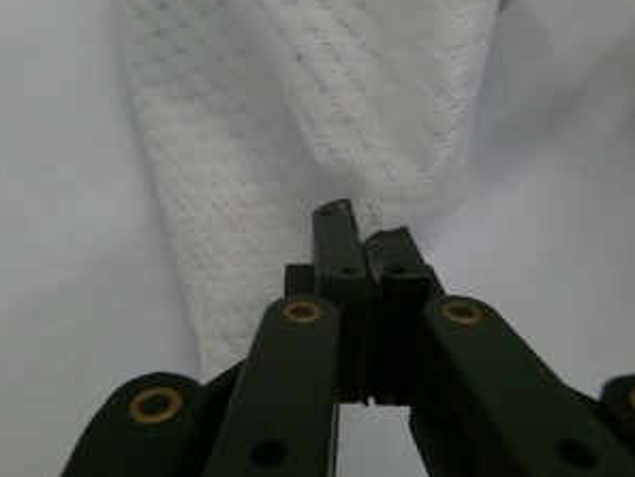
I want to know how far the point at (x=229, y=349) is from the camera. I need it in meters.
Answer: In camera coordinates, the point at (x=229, y=349) has a depth of 0.109 m.
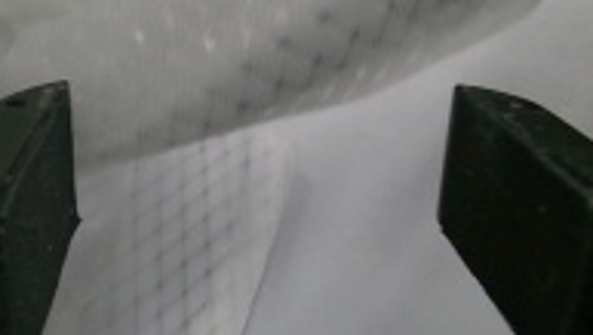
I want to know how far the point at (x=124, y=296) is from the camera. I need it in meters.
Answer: In camera coordinates, the point at (x=124, y=296) has a depth of 0.163 m.
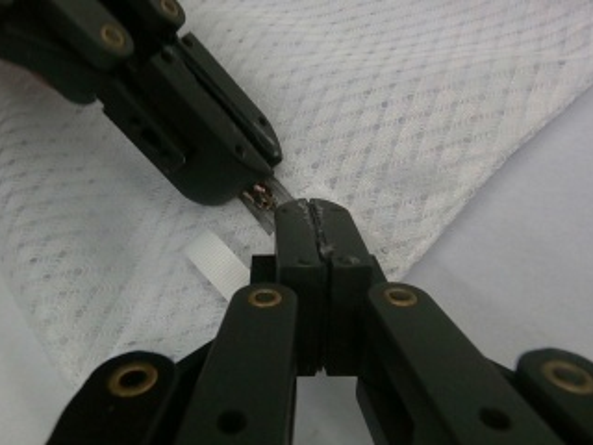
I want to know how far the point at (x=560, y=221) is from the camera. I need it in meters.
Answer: In camera coordinates, the point at (x=560, y=221) has a depth of 0.113 m.
